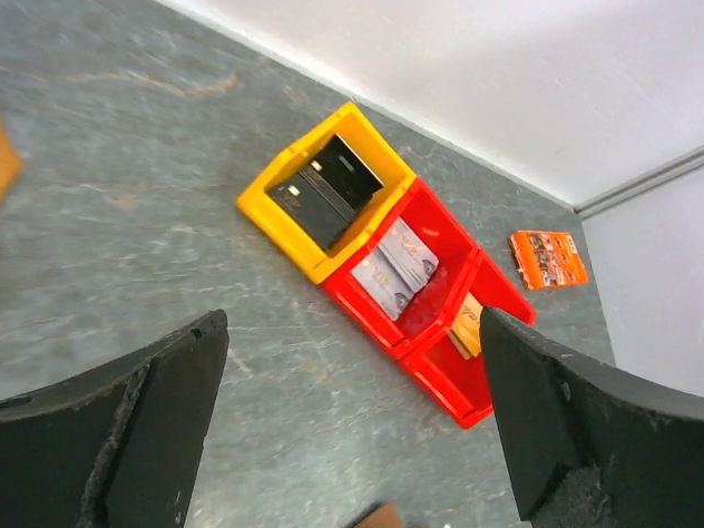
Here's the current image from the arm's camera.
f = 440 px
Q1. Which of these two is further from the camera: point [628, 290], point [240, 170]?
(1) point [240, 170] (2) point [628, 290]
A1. (2) point [628, 290]

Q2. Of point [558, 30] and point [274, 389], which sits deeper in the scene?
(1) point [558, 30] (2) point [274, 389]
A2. (1) point [558, 30]

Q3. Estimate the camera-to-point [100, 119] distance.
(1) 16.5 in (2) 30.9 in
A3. (1) 16.5 in

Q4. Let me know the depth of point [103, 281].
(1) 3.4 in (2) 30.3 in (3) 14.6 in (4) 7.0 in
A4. (3) 14.6 in

